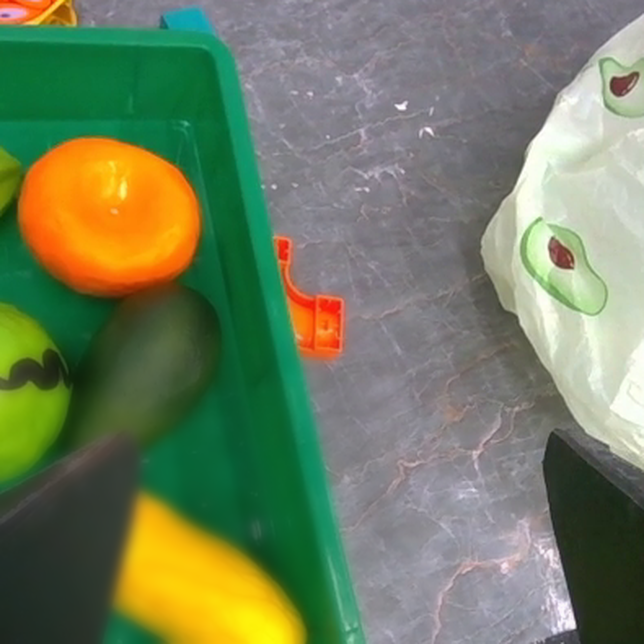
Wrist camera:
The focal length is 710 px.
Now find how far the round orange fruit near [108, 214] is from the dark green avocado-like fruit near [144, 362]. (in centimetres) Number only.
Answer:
7.2
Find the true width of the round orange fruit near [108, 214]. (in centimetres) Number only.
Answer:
8.2
